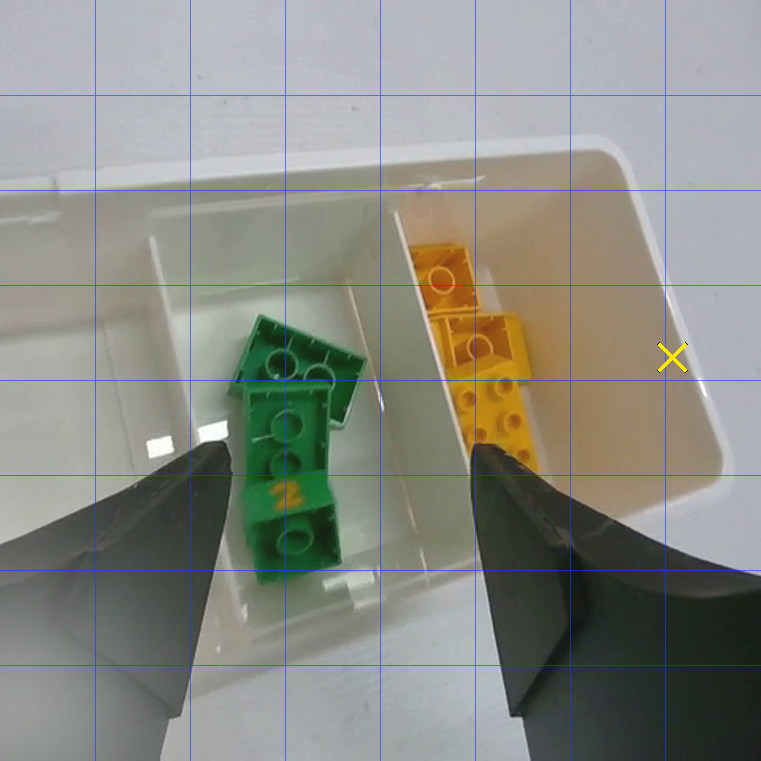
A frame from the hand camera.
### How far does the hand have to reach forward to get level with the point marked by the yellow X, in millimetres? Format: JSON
{"result_mm": 71}

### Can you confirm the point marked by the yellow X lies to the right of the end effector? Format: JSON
{"result": true}

